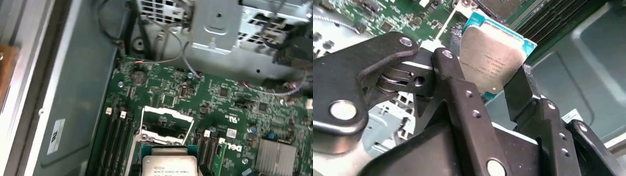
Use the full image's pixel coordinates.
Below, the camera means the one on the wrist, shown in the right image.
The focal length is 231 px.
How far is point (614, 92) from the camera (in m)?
0.184
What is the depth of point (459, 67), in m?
0.107
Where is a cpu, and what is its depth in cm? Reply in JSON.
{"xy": [491, 63], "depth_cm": 14.6}
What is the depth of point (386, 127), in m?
0.244
